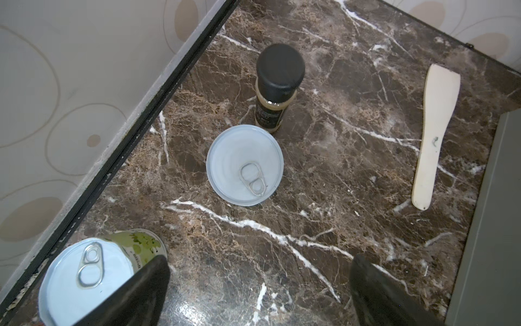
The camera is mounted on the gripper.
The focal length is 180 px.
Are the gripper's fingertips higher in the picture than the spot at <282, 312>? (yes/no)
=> yes
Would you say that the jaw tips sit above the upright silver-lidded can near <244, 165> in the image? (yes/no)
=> no
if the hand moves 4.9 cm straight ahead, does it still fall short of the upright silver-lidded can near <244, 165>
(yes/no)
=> yes
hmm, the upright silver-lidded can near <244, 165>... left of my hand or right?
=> left
